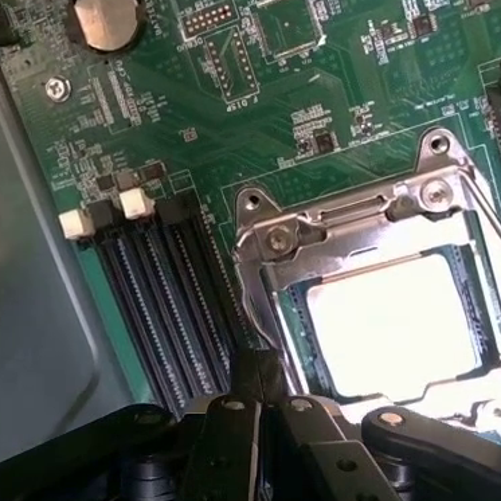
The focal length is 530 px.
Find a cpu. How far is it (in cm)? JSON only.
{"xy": [396, 327], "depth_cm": 15.7}
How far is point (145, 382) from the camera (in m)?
0.185
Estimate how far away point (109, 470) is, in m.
0.092
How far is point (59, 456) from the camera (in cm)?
8.9
